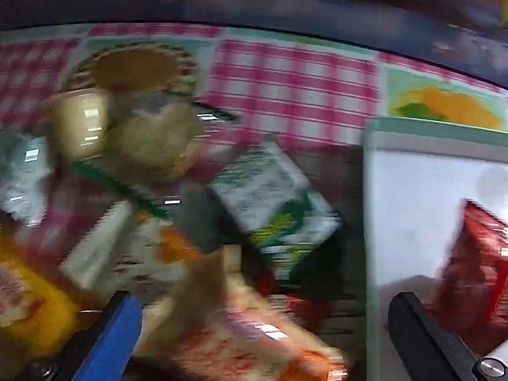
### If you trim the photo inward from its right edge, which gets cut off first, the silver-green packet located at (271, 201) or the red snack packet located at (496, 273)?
the red snack packet

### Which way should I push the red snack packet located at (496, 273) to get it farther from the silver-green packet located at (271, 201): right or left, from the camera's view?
right

